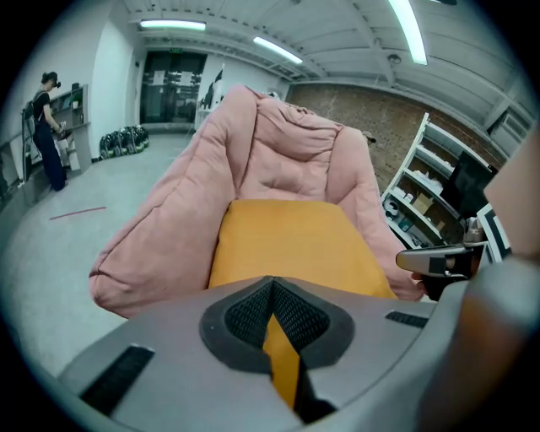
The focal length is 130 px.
Is the distance from the camera to the pink beanbag chair at x=278, y=152 greater than the distance to the spot at x=379, y=130?
nope
what depth is the spot at x=216, y=199 at
roughly 25.7 centimeters
am i right that the spot at x=391, y=207 is further from camera than the spot at x=331, y=112
nope
